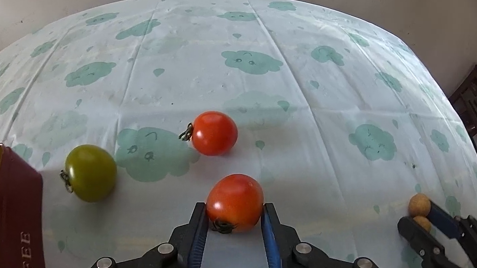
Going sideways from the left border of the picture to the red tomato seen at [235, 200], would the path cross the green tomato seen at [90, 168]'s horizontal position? yes
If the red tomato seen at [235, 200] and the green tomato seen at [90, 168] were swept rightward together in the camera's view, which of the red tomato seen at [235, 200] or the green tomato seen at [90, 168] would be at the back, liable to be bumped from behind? the green tomato
